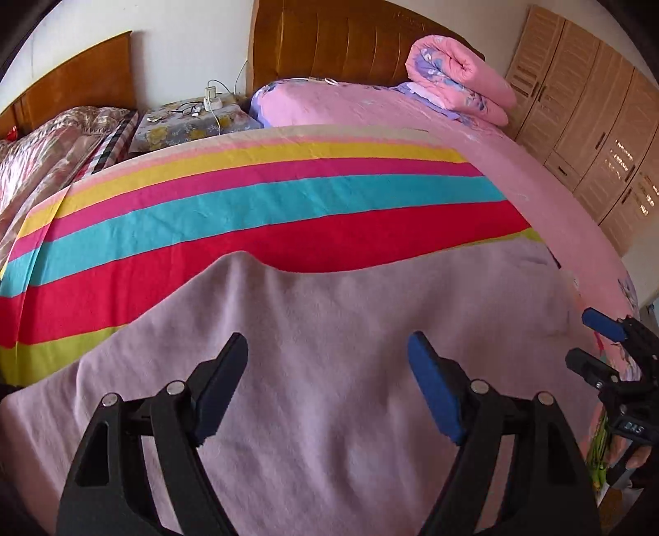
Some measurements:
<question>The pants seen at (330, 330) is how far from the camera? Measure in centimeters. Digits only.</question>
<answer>17.0</answer>
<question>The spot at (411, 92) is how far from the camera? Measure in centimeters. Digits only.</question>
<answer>109.0</answer>
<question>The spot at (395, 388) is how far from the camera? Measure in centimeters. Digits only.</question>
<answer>15.3</answer>
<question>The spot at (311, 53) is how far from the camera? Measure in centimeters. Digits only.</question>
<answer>90.5</answer>
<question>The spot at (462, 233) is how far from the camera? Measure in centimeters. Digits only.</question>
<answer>26.6</answer>
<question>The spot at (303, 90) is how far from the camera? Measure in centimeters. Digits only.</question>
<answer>83.2</answer>
